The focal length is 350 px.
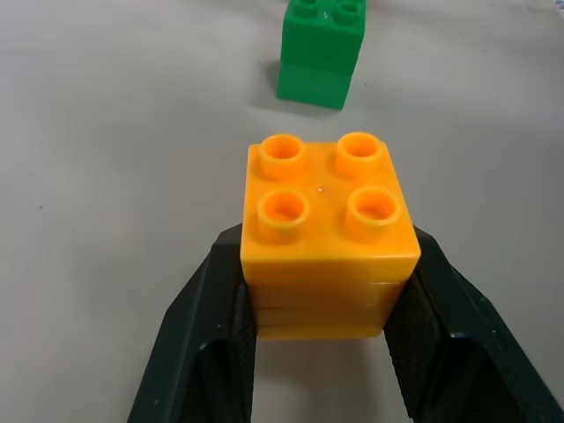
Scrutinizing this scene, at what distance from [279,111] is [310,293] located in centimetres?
9.9

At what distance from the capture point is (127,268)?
0.337 feet

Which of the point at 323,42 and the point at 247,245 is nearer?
the point at 247,245

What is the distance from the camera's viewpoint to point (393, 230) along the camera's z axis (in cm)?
6.8

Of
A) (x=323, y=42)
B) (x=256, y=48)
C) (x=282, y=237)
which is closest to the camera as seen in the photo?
(x=282, y=237)

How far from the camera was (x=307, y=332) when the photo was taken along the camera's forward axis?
0.08 m

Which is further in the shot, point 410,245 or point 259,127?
point 259,127

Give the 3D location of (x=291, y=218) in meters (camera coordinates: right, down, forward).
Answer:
(0.001, 0.002, 0.071)

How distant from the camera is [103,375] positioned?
0.09 meters

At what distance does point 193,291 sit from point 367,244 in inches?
1.33

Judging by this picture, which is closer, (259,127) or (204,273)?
(204,273)

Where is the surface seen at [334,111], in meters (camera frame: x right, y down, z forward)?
(0.021, -0.043, 0.154)

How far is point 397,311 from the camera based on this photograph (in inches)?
2.97

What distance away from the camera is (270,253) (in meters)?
0.07

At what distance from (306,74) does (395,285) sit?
0.336 ft

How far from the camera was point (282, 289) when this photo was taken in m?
0.07

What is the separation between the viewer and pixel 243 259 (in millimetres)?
65

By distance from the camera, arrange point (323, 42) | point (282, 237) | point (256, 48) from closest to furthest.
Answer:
point (282, 237) → point (323, 42) → point (256, 48)

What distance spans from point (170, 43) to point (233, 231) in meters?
0.13

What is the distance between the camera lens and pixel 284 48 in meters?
0.14

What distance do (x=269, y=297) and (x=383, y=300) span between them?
0.02 m

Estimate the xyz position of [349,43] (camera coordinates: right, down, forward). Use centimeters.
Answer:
(2.4, -6.2, 13.1)

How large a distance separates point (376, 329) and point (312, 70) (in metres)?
0.10
